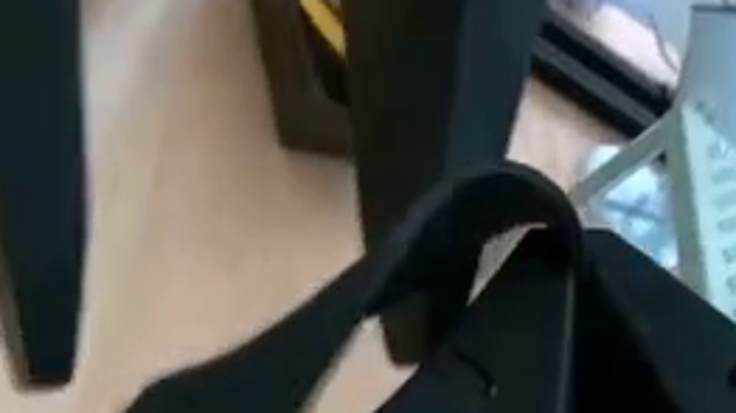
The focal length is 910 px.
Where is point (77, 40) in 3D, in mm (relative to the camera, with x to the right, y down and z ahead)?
(-28, -17, 94)

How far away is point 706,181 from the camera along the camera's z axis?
39.0cm

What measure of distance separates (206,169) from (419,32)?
0.319m

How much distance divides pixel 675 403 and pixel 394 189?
0.062 metres

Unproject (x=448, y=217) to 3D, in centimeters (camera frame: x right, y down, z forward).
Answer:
(0.9, 0.1, 10.5)

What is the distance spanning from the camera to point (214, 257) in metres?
0.410

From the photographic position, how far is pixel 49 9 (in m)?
0.092

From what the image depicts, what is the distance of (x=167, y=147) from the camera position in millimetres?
426

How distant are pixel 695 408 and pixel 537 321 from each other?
0.018 metres

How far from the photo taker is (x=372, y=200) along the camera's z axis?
128 millimetres

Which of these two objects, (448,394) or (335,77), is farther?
(335,77)

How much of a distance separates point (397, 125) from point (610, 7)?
2.360ft

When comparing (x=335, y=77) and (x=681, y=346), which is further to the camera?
(x=335, y=77)

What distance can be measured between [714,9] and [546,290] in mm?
522

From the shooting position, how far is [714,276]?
34.6 cm

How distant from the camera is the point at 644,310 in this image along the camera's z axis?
3.17 inches

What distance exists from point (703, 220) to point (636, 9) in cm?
49.5

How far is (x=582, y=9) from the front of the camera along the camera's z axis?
30.12 inches

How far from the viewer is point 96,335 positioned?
1.180ft

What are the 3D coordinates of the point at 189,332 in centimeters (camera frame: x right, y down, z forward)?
(-6.9, 4.9, 38.4)
